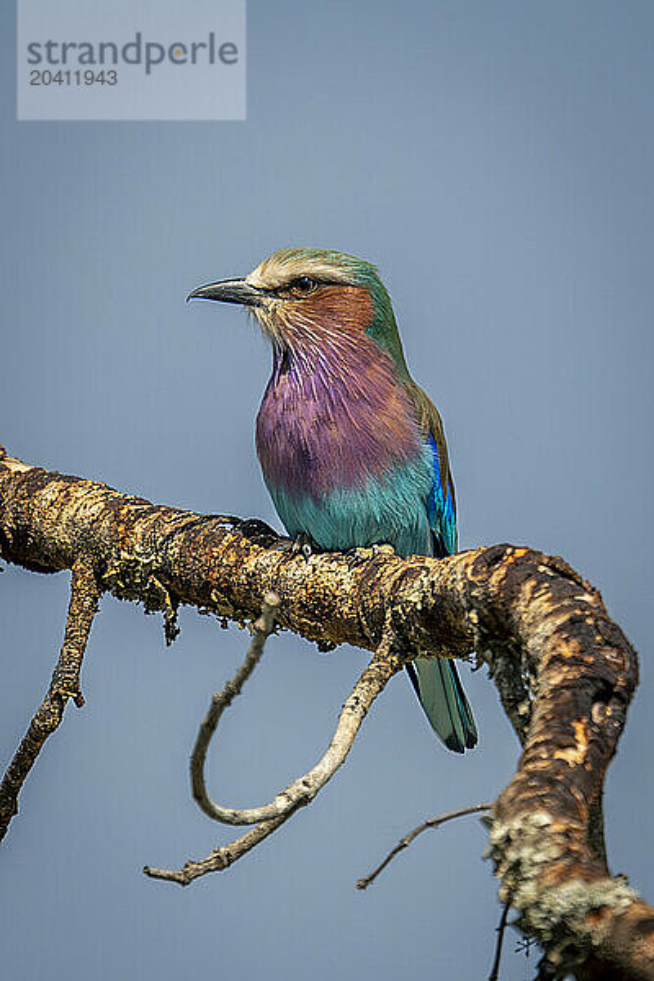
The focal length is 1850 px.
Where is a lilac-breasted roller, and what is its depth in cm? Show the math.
Position in the image: (352, 430)
Edges: (288, 249), (465, 744)
Size in pixels = √((465 − 288)² + (744 − 249)²) = 526 px
Actual size ≈ 27.0 cm
Depth = focal length × actual size / size in pixels = 1850 × 27.0 / 526 = 95.0 cm
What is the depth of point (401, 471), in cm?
93.7
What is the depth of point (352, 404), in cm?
94.0
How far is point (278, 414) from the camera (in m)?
0.949
